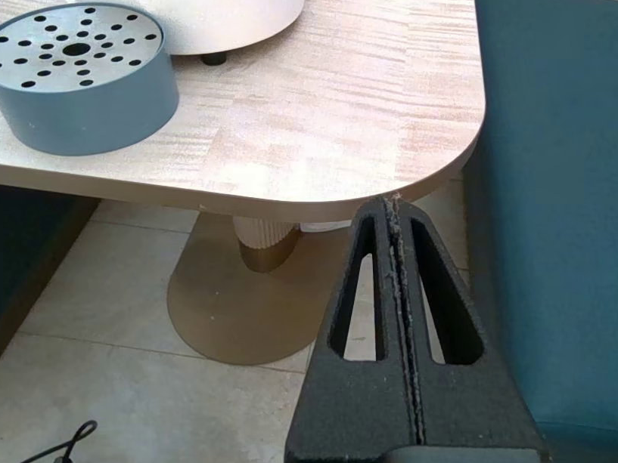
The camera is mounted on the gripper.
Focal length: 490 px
Query: Need depth of the spot at x=38, y=351 from the camera. Roughly is fine.
Result: I'd estimate 1.08 m.
Query: Estimate how far from the lens the spot at x=538, y=69 is. Roughly is fine.
Result: I'd estimate 1.00 m.
Query: What's the straight distance from the spot at x=284, y=357 over to the spot at x=538, y=69? Roughly is fine.
Result: Around 0.81 m, point to point.
Query: please estimate depth for the spot at x=19, y=458
Roughly is fine.
Result: Close to 0.94 m.
Query: What's the spatial distance between the spot at x=53, y=110 and the spot at x=38, y=351? Roughly is fine.
Result: ~0.92 m
